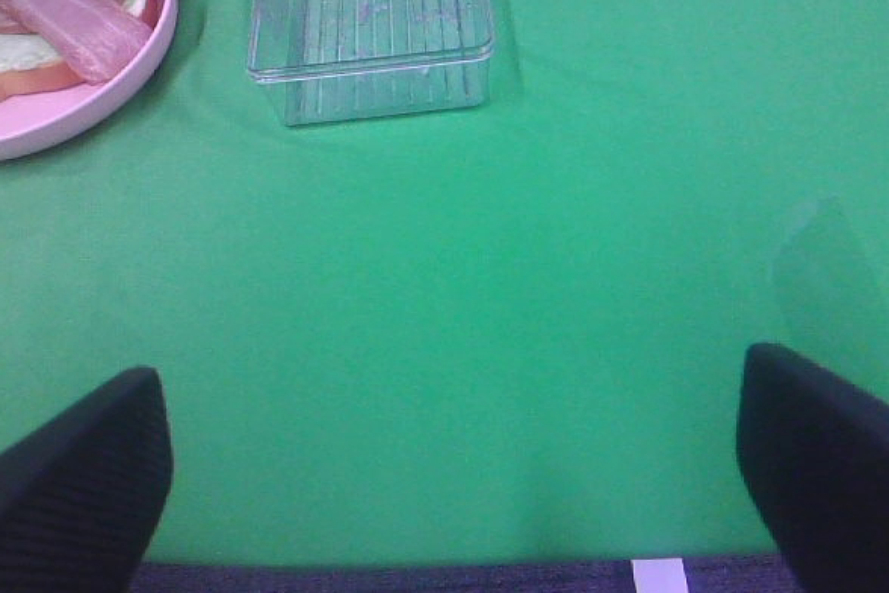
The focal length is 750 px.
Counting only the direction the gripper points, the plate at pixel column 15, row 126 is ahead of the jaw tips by 339 millimetres.
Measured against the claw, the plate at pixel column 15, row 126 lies left.
